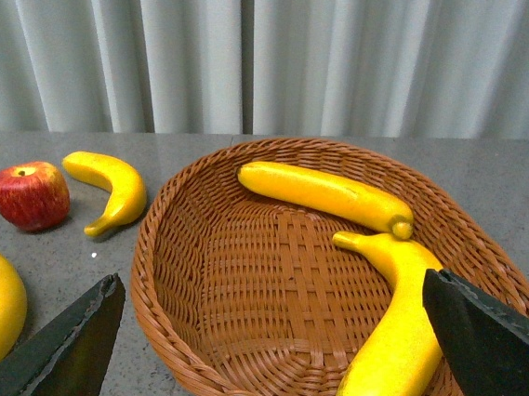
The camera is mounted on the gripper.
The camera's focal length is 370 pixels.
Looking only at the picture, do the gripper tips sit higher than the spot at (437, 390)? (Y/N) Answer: Y.
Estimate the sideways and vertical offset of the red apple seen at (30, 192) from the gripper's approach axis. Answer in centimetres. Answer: The alignment correction needed for the red apple seen at (30, 192) in the tool frame is 20.6cm left and 10.6cm down.
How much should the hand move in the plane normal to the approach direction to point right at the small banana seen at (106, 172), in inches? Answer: The sideways and vertical offset from the gripper's axis to the small banana seen at (106, 172) is 6.3in left and 5.0in down.
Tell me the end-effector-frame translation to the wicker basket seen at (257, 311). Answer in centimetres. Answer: Shift 1.1cm right, 14.7cm down and 12.5cm forward.
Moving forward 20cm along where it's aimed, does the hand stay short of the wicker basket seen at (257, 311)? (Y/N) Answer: N
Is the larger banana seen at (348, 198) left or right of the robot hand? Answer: Confirmed: right.
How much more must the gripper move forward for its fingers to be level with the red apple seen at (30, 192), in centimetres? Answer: Looks like 23.8cm.
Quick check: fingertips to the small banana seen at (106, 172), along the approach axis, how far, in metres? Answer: Approximately 0.325m.
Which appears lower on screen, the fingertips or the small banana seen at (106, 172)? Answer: The fingertips are lower in the image.
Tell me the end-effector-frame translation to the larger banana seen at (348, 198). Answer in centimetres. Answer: It's 10.4cm right, 11.0cm down and 23.4cm forward in the gripper's frame.
